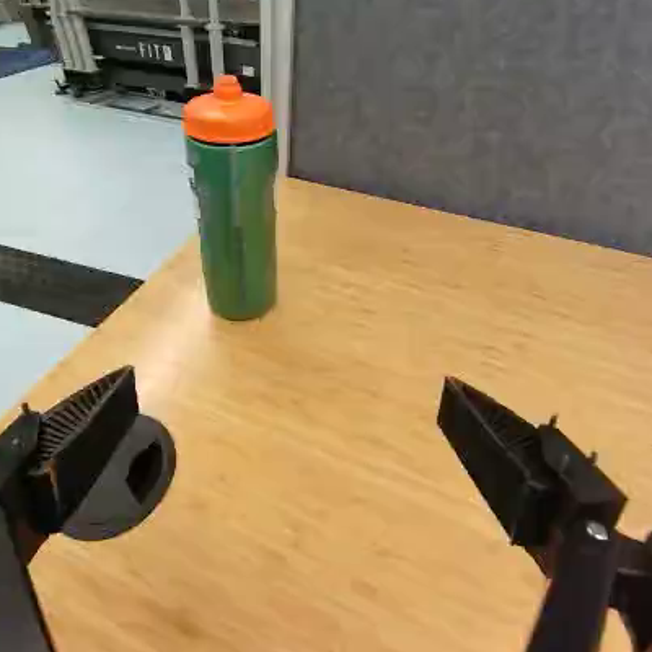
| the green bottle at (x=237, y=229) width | 6.5 centimeters |
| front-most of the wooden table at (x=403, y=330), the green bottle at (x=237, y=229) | the green bottle |
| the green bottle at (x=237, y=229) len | 22.3 centimeters |
